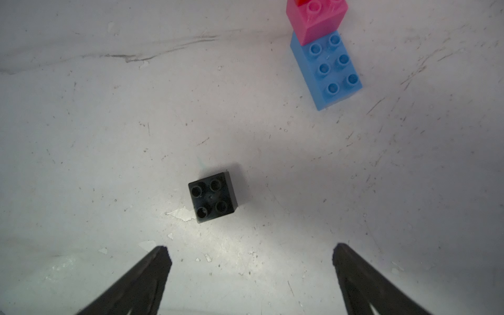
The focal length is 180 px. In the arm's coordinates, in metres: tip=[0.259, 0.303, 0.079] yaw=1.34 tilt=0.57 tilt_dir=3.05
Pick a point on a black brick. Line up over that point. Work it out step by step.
Black brick: pixel (212, 197)
Where the gripper would land: (255, 222)
Error right in the picture: about -0.035 m
Error up in the picture: about 0.023 m
Picture right, in the arm's axes = (cos(yaw), sin(yaw)) = (cos(1.34), sin(1.34)) = (0.229, 0.973)
Picture up, in the arm's axes = (-sin(yaw), cos(yaw)) = (-0.973, 0.229)
Move = error right * picture right + error up * picture up = -0.035 * (0.229, 0.973) + 0.023 * (-0.973, 0.229) = (-0.030, -0.029) m
Goal = tip + move = (0.259, 0.303) + (-0.030, -0.029) = (0.229, 0.274) m
Length of the move = sqrt((-0.030)^2 + (-0.029)^2) = 0.042 m
Lined up before the move (within 0.02 m)? 0.042 >= 0.02, so no
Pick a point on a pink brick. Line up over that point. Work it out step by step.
Pink brick: pixel (316, 19)
Where the gripper would land: (255, 222)
Error right in the picture: about 0.046 m
Error up in the picture: about 0.142 m
Picture right, in the arm's axes = (cos(yaw), sin(yaw)) = (cos(1.34), sin(1.34)) = (0.229, 0.973)
Picture up, in the arm's axes = (-sin(yaw), cos(yaw)) = (-0.973, 0.229)
Move = error right * picture right + error up * picture up = 0.046 * (0.229, 0.973) + 0.142 * (-0.973, 0.229) = (-0.128, 0.077) m
Goal = tip + move = (0.259, 0.303) + (-0.128, 0.077) = (0.131, 0.380) m
Length of the move = sqrt((-0.128)^2 + 0.077^2) = 0.149 m
Lined up before the move (within 0.02 m)? 0.149 >= 0.02, so no
